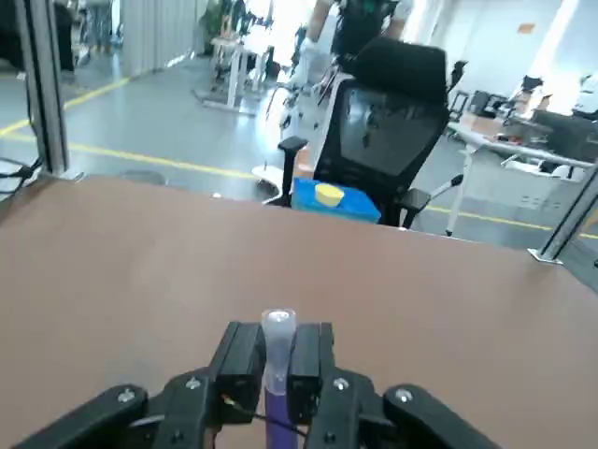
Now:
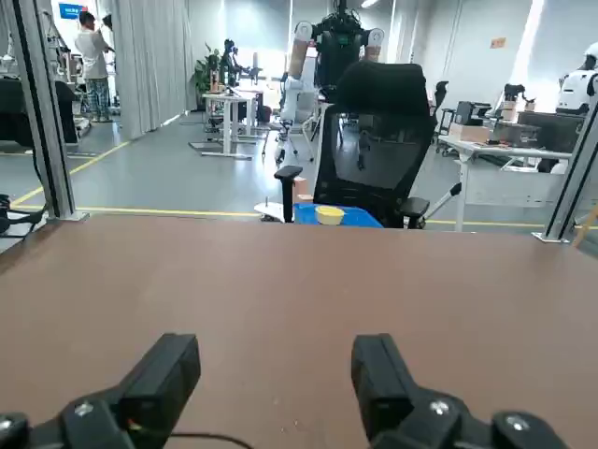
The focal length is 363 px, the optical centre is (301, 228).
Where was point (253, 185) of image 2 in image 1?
[254, 145]
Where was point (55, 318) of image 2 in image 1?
[42, 293]
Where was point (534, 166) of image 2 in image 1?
[537, 165]
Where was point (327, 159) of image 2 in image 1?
[334, 136]
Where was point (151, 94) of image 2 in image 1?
[157, 31]
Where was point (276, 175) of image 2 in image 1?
[280, 146]
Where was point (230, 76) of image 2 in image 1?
[242, 23]
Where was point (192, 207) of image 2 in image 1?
[188, 159]
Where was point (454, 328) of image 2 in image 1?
[440, 349]
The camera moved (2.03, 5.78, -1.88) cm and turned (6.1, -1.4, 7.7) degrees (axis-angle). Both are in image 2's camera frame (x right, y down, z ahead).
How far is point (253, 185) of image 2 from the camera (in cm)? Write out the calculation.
Same point in image 1: (254, 145)
Lens distortion: small
Without the rotation = (254, 145) rotated by (-6.1, 1.4, -7.7) degrees = (256, 191)
Disparity in y = 191 − 185 = 6 px, too small to triangulate
Estimated depth ≈ 353.3 cm
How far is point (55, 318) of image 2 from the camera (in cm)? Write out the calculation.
Same point in image 1: (42, 293)
Lens distortion: small
Without the rotation = (42, 293) rotated by (-6.1, 1.4, -7.7) degrees = (61, 367)
Disparity in y = 367 − 318 = 49 px
Pixels from centre = 367 − 228 = 139 px
Depth = (focal length × move down − pixels from centre × move ahead) ÷ disparity = (363 × 5.78 − 139 × (-1.88)) ÷ 49 = (2098.14 − (-261.32)) ÷ 49 = 2359.46 ÷ 49 = 48.2 cm
